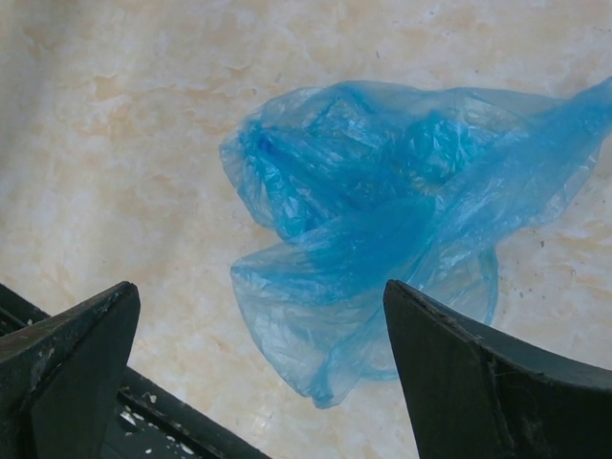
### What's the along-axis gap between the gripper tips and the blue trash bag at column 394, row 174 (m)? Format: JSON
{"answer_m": 0.163}

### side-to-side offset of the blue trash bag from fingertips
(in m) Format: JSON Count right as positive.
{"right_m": 0.100}

